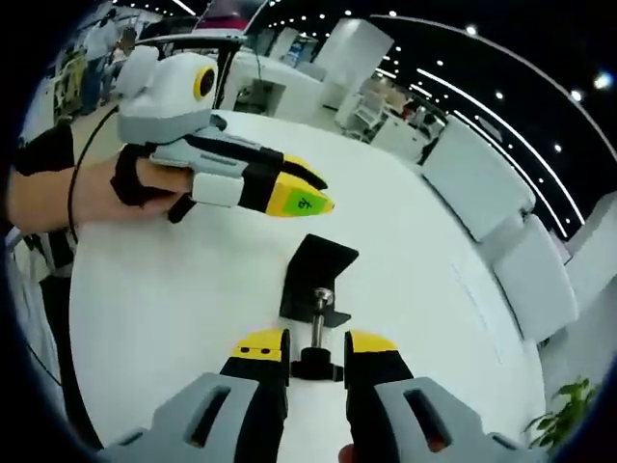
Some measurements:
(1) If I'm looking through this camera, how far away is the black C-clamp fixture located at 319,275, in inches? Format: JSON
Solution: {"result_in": 7.0}
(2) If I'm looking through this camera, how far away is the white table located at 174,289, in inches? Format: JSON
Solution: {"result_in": 5.1}
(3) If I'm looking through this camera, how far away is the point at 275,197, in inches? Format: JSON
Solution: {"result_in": 5.2}
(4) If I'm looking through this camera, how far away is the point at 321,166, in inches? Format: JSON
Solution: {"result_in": 14.4}
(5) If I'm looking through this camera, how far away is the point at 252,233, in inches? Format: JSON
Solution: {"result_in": 7.9}
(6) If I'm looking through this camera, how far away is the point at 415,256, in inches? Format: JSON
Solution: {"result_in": 12.4}
